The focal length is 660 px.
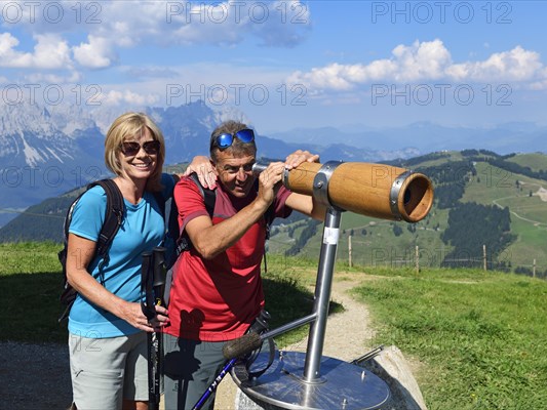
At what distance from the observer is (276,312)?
12040 millimetres

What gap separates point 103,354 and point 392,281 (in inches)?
546

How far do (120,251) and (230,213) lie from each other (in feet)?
2.05

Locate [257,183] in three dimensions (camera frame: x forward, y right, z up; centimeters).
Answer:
(330, -8, 11)

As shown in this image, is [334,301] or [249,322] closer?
[249,322]

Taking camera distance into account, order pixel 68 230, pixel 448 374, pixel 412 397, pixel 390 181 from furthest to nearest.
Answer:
pixel 448 374 > pixel 412 397 > pixel 68 230 > pixel 390 181

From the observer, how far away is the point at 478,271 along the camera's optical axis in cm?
2315

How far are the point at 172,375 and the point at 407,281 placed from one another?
14.1 meters

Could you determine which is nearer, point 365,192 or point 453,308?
point 365,192

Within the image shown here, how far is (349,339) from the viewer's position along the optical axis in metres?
10.5

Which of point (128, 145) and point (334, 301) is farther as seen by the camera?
point (334, 301)

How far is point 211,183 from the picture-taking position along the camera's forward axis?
3196 mm

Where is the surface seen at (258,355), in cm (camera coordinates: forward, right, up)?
(277, -6, -63)

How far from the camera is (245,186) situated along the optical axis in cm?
316

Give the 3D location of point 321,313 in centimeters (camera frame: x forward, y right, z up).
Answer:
(252, 18, -41)

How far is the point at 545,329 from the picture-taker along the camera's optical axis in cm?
1192

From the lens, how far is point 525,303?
1457 cm

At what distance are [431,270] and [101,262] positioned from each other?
67.4 feet

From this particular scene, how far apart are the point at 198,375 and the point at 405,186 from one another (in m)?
1.67

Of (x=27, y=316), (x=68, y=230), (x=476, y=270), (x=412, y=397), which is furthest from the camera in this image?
(x=476, y=270)

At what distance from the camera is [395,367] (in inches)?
170

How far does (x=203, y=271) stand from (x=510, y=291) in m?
14.4

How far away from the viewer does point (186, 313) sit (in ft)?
10.7
